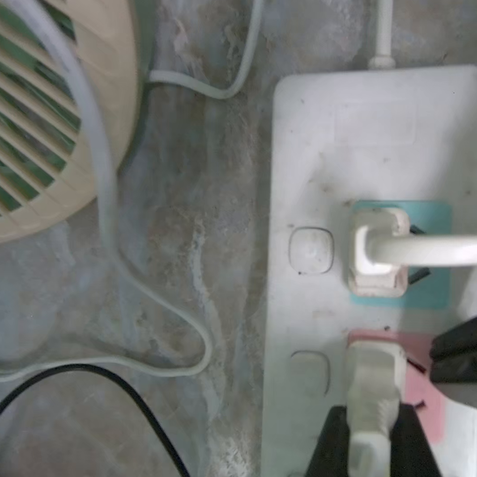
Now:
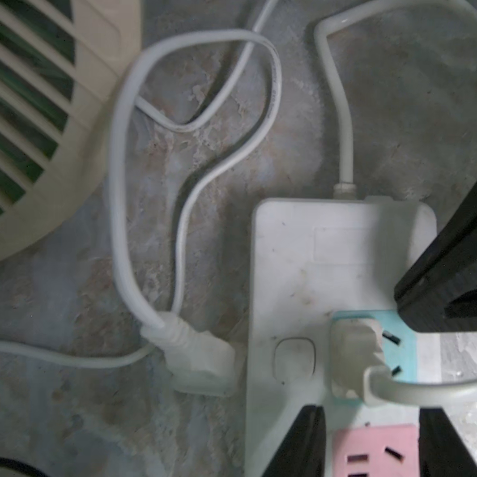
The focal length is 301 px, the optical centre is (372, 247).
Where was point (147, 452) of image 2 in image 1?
[198, 381]
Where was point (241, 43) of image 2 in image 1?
out of view
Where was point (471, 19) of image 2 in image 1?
out of view
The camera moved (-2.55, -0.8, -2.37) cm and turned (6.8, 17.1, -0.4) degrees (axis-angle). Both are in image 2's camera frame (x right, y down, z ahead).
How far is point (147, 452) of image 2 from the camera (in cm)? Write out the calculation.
In image 1: (198, 381)
Lens distortion: small, but non-square pixels can throw off triangulation
Estimated depth ≈ 13.1 cm
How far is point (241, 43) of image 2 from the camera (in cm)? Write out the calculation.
In image 1: out of view, so can't triangulate
Estimated depth ≈ 15.3 cm
